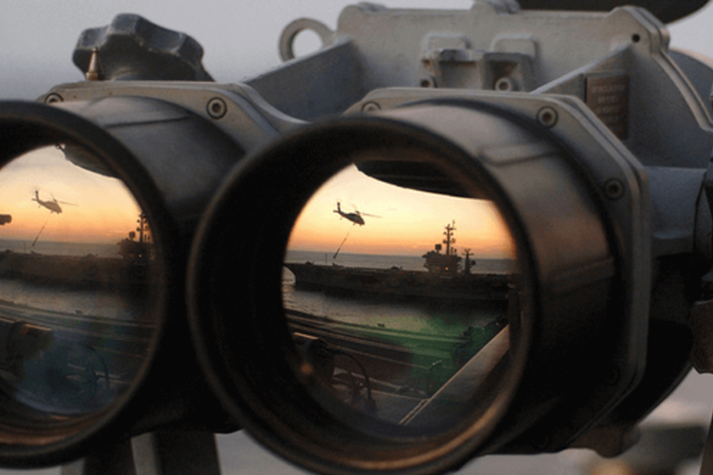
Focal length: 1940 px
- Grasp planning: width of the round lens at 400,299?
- 12.4cm
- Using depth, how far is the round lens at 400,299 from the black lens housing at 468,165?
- 11.8cm
